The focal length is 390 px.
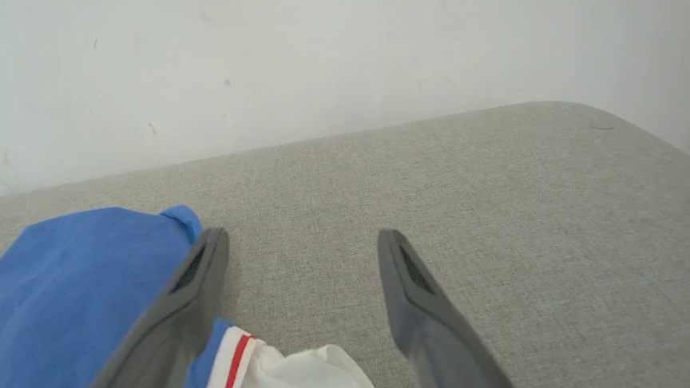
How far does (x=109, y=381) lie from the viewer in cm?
6.1

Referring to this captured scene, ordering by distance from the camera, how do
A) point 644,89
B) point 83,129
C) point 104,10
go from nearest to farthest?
point 104,10, point 83,129, point 644,89

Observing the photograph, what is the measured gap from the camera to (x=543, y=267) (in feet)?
0.86

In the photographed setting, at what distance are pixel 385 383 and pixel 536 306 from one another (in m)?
0.10

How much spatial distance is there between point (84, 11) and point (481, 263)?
0.53 m

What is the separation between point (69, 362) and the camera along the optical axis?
171mm

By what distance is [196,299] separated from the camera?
80 millimetres

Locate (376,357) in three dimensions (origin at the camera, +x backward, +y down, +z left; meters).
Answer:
(-0.214, 0.087, -0.016)

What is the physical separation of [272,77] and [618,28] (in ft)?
1.64

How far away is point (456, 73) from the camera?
58.6cm

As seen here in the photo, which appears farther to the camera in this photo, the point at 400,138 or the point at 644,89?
the point at 644,89

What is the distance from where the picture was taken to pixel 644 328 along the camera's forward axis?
223 millimetres

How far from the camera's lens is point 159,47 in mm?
490

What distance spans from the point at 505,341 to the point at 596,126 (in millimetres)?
307

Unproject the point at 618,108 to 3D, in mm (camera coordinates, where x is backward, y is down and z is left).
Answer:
(-668, -138, -437)

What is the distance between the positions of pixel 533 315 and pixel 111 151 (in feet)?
1.89

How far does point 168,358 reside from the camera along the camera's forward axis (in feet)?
0.23

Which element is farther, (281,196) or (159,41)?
(159,41)

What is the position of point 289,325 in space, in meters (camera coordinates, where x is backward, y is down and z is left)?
(-0.231, 0.077, 0.033)

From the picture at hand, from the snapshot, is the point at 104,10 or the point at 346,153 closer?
the point at 346,153

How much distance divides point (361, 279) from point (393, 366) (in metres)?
0.06

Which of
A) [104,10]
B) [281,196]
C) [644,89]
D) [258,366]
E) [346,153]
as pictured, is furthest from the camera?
[644,89]

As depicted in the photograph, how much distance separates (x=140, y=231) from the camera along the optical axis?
24.3cm
